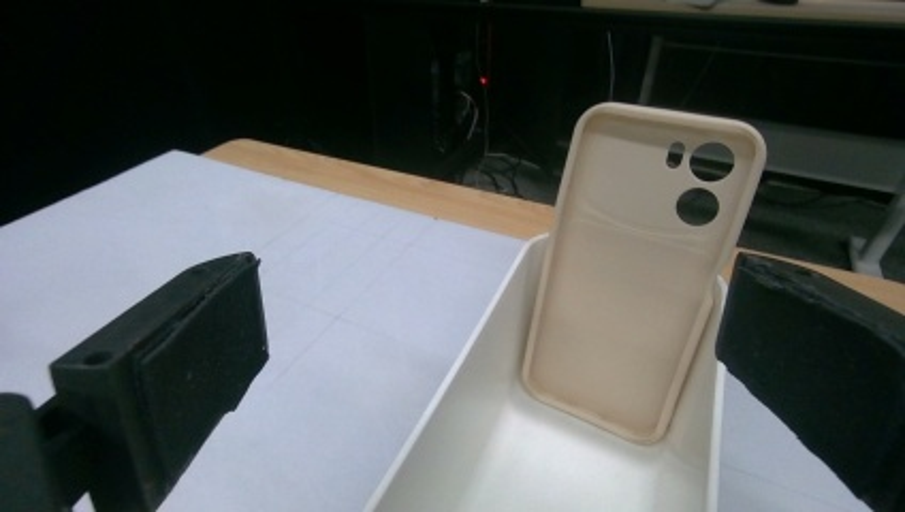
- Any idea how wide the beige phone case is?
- 8.3 centimetres
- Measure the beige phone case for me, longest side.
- 16.9 centimetres
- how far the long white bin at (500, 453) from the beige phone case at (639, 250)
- 13.0 centimetres
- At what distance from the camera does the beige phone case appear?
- 23.1 centimetres
